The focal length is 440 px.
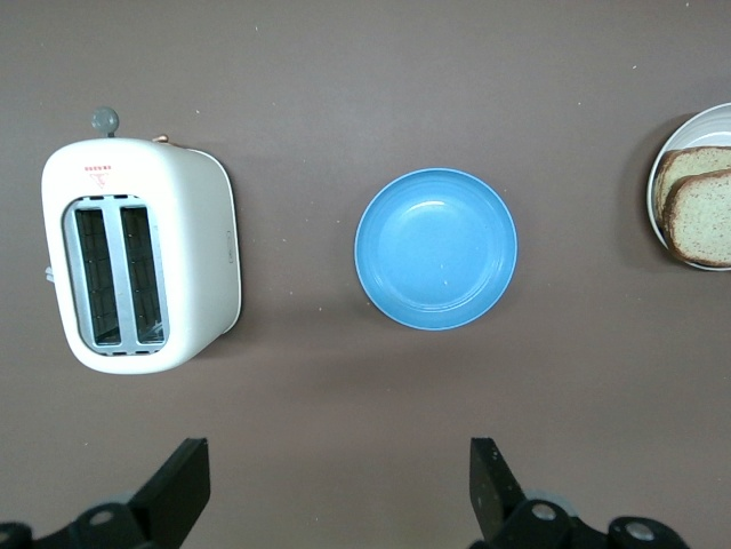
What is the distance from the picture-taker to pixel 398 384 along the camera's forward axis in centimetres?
59.0

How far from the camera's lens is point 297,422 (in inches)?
23.59

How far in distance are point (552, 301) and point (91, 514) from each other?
0.559 meters

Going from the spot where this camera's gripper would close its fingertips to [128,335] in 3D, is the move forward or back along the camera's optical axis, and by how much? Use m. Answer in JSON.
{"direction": "forward", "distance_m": 0.251}

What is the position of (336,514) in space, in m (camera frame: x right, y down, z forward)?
(-0.047, 0.332, 0.622)

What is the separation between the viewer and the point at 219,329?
0.504m

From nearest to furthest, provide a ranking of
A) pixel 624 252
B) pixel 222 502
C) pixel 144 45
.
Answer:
pixel 144 45 → pixel 624 252 → pixel 222 502

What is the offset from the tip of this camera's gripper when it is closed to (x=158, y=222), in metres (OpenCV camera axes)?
(-0.179, -0.113, 0.232)

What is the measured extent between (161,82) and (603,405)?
2.298 ft

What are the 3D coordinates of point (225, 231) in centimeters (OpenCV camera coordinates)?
(-16.4, -5.5, 50.5)

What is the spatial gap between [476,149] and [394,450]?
1.345 ft

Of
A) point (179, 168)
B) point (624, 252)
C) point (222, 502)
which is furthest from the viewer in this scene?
point (222, 502)

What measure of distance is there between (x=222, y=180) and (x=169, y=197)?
4.82 inches

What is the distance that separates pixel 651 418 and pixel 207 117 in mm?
700

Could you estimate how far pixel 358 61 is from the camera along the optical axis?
52.3 cm

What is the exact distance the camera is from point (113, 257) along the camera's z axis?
0.402 metres

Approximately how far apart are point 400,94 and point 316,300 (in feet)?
0.896

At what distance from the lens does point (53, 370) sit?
0.587 metres

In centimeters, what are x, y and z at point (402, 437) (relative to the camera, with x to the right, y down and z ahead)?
(4.6, 21.5, 60.3)

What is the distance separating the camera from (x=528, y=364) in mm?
586

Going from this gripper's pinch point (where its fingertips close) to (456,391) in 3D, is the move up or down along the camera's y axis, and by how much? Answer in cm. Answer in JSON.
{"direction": "down", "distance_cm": 8.8}

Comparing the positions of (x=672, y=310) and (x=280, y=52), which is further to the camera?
(x=672, y=310)

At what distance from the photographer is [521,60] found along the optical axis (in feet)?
1.719

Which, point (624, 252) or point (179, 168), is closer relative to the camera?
point (179, 168)

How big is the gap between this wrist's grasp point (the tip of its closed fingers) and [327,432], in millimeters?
464

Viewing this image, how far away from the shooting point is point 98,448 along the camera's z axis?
60.6cm

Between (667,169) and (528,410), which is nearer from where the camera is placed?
(667,169)
